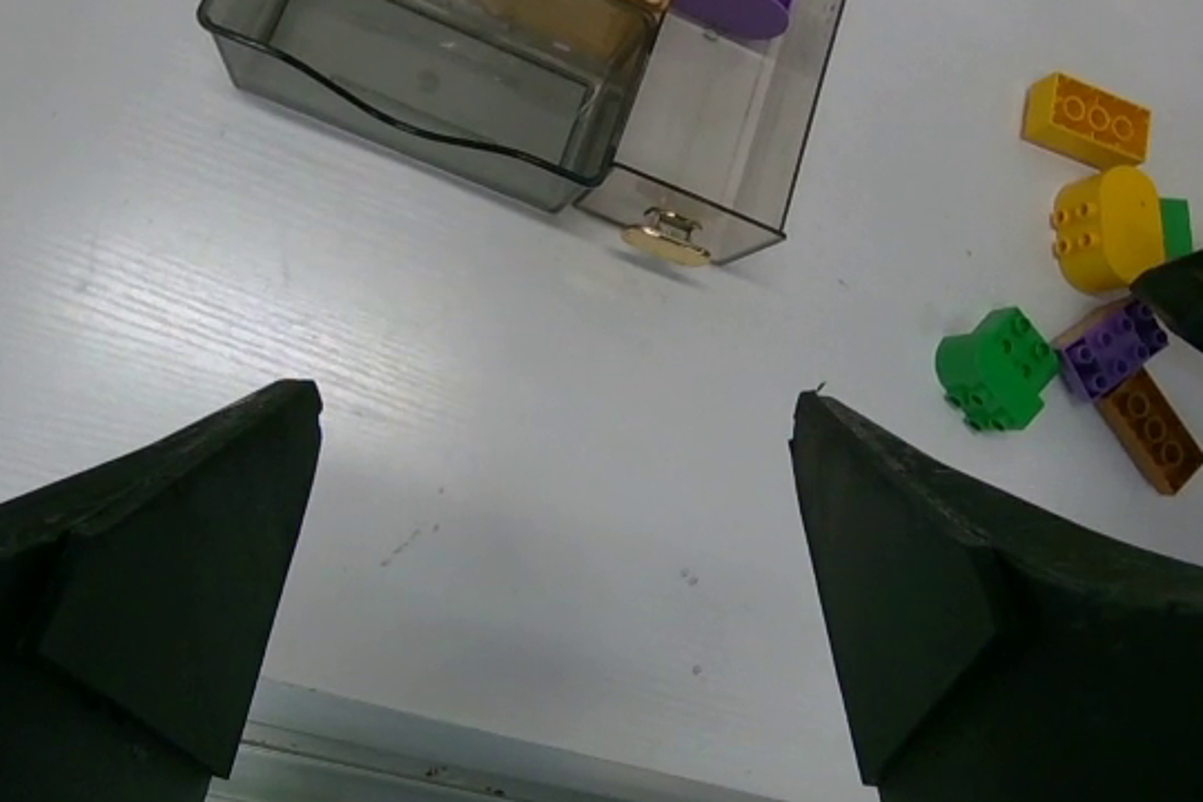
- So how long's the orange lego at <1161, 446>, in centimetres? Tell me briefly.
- Around 6.2 centimeters, longest side.
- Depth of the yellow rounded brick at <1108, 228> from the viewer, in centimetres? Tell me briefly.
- Its depth is about 44.3 centimeters.
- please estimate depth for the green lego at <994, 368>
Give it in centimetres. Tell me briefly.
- About 41.4 centimeters from the camera.
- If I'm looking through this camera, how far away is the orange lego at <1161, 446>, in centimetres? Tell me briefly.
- That's 45.6 centimeters.
